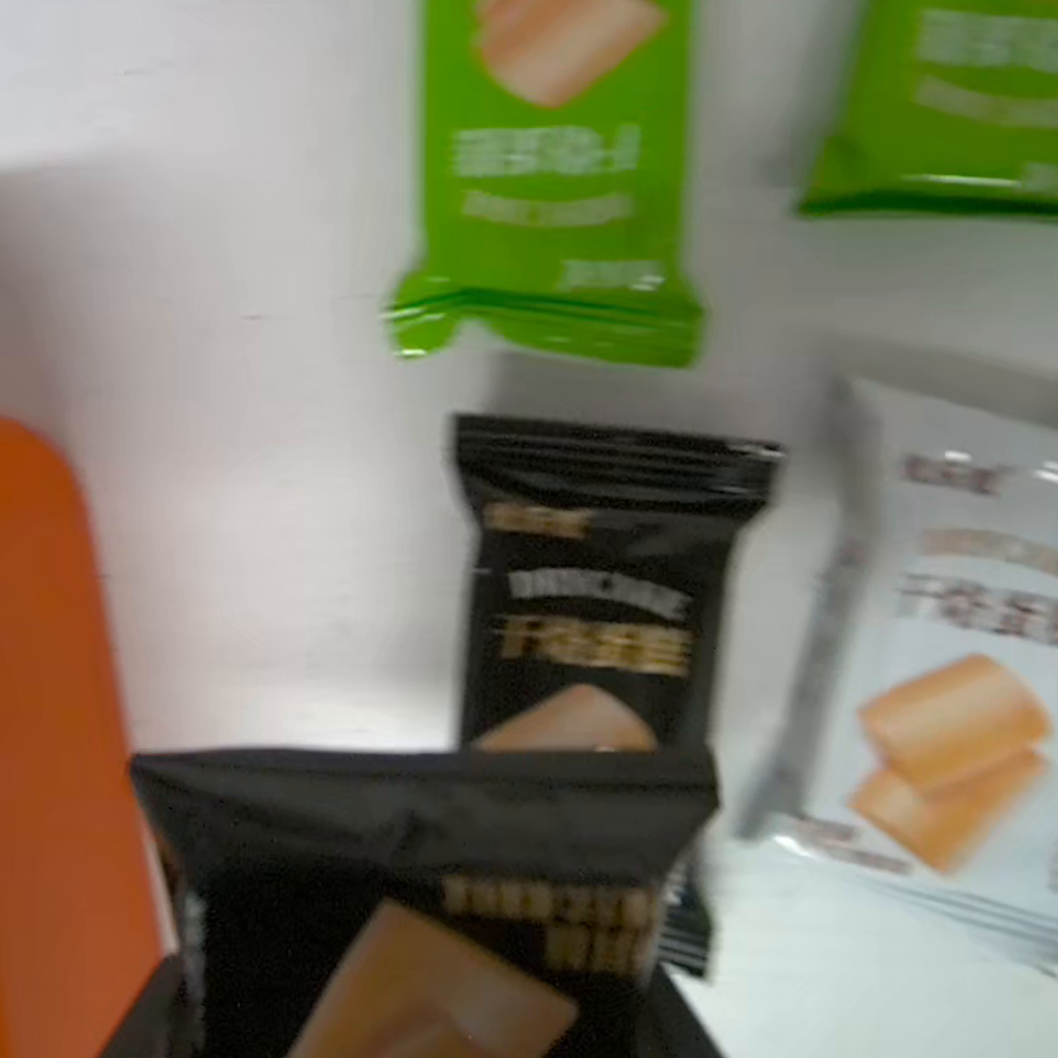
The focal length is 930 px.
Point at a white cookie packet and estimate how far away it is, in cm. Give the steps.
Pixel: (940, 762)
Opposite edges: (911, 901), (1017, 419)
Apparent size = √((1017 − 911)² + (901 − 419)²) = 494 px
Physical size ≈ 7.4 cm
Distance from the camera = focal length × physical size ÷ apparent size = 930 × 7.4 ÷ 494 = 13.9 cm
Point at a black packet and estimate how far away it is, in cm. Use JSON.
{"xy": [298, 836], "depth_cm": 7.4}
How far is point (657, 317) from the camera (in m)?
0.153
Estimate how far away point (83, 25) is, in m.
0.172
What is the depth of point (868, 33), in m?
0.145
